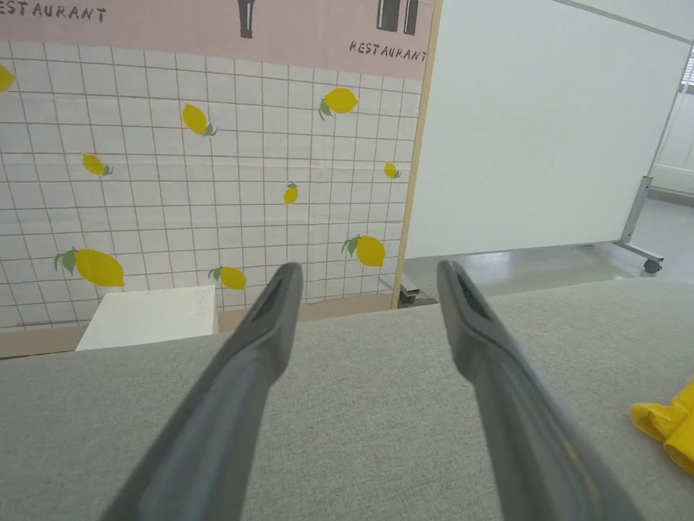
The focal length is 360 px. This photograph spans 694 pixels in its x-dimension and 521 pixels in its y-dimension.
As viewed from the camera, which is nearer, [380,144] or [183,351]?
[183,351]

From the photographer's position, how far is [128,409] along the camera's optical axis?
0.822ft

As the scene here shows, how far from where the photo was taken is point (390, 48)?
2.338ft

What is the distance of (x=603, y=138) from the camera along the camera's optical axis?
1235 mm

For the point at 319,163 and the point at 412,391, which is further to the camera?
the point at 319,163

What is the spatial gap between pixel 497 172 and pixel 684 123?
2538 millimetres

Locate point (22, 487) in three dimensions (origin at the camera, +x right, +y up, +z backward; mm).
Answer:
(-182, -128, -195)

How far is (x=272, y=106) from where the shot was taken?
2.277 feet

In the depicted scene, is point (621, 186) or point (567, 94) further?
point (621, 186)

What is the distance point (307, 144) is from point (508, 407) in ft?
2.439

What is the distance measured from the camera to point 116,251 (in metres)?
0.729

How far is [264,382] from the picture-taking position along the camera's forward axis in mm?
79

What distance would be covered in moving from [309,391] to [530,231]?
1295 mm

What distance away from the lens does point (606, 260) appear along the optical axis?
59.08 inches

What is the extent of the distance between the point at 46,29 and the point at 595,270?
1772 mm

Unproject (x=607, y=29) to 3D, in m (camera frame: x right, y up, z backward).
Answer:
(0.836, 0.742, -1.047)

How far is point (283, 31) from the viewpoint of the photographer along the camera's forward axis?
2.105 ft

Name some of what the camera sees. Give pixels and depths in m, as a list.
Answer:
- lemon-print grid screen [148, 166]: 0.676 m
- white panel [545, 123]: 1.129 m
